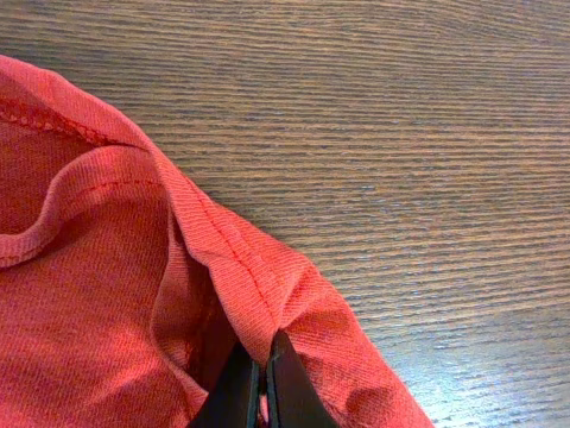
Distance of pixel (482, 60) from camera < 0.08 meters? No
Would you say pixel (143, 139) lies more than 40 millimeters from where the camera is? Yes
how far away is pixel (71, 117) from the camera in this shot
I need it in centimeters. 9 centimeters
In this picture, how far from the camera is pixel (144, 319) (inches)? 4 inches
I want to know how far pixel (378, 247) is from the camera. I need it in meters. 0.11 meters
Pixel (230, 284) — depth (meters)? 0.09 meters
